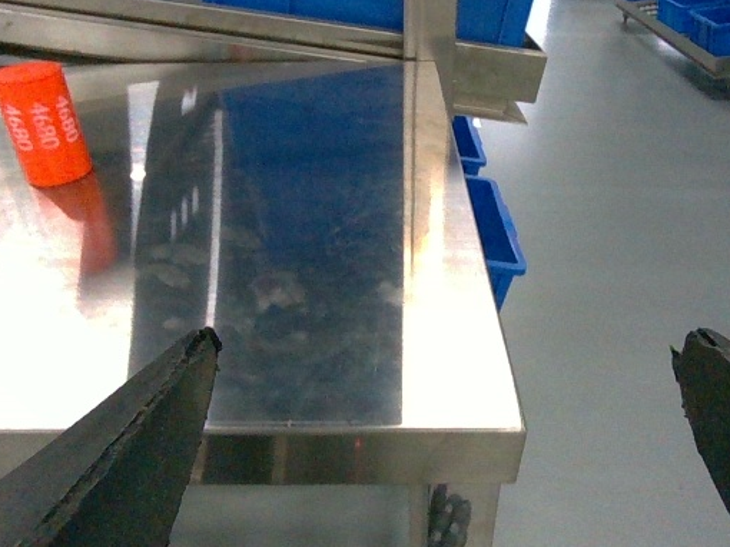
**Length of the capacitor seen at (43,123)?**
Around 9.1 centimeters.

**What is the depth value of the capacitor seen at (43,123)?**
Around 40.9 centimeters.

